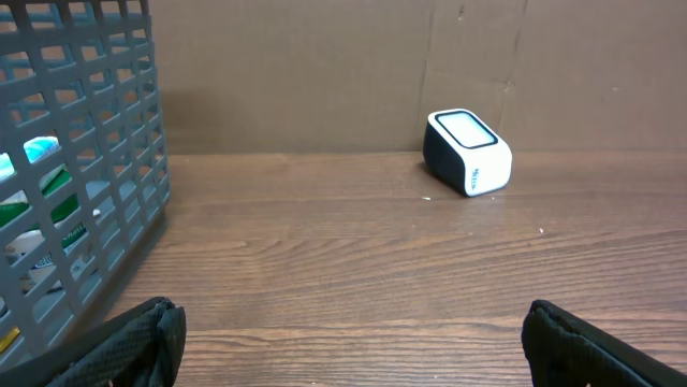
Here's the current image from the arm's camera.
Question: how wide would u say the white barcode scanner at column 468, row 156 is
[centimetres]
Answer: roughly 10.0 cm

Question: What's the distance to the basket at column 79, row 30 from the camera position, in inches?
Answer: roughly 9.2 in

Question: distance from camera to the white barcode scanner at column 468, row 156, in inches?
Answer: roughly 18.4 in

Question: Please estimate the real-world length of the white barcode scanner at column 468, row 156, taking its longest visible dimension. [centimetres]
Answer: roughly 14.2 cm

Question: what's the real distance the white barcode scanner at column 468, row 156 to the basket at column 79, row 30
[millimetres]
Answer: roughly 422 mm

